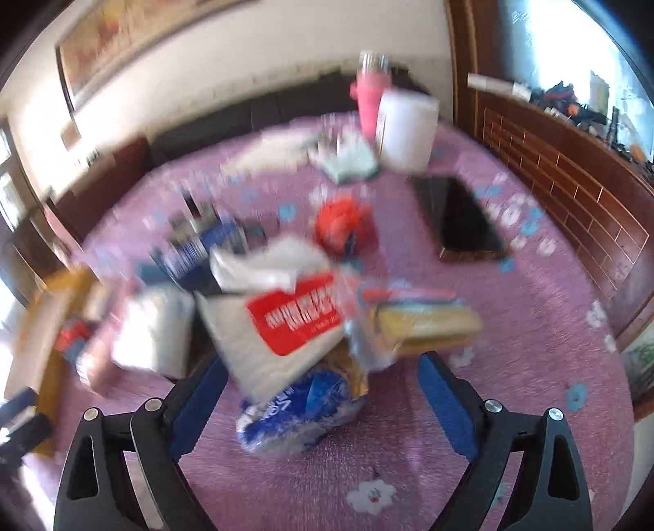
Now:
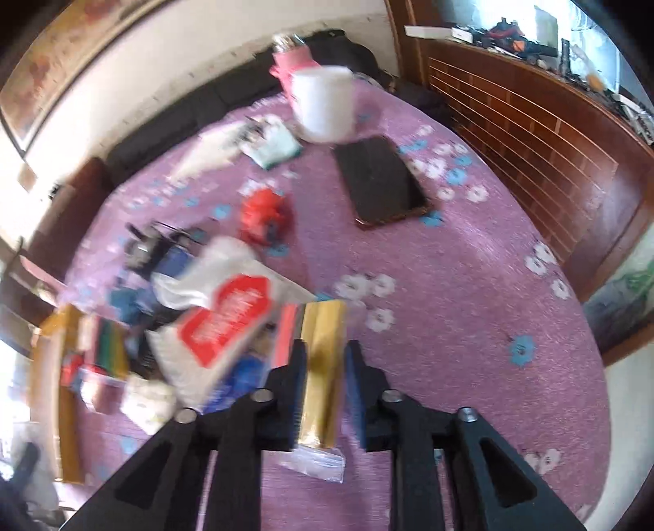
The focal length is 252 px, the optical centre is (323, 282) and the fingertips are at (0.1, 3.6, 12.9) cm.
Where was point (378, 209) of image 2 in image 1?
[459, 245]
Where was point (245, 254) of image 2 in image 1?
[320, 257]
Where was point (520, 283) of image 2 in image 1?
[579, 334]
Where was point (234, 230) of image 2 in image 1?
[302, 234]
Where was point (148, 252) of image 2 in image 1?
[197, 232]
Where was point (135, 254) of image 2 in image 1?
[183, 230]
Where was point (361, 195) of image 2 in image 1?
[444, 228]
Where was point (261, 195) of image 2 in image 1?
[342, 203]
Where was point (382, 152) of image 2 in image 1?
[463, 192]
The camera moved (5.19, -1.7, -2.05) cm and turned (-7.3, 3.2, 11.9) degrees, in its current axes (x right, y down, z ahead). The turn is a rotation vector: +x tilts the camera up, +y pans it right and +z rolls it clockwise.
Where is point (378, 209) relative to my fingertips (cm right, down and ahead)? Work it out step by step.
Same point in image 1: (459, 245)
Lens distortion: too large to triangulate
Estimated depth ~ 23.2 cm
Right of the camera ~ 5.3 cm
Down from the camera ~ -7.0 cm
From the fingertips = (right, down, depth) - fingertips = (5.3, -7.0, 23.2) - (0.1, 3.6, 12.9) = (5.2, -10.6, 10.3) cm
Would the fingertips close on that exact spot? no
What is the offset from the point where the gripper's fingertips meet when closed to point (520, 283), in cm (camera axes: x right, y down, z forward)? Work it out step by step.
Same point in image 1: (579, 334)
Lens distortion: too large to triangulate
Estimated depth ~ 15.7 cm
Right of the camera ~ 16.0 cm
Down from the camera ~ 0.1 cm
From the fingertips = (right, down, depth) - fingertips = (16.0, 0.1, 15.7) - (0.1, 3.6, 12.9) = (15.9, -3.5, 2.8) cm
Would the fingertips close on that exact spot? no
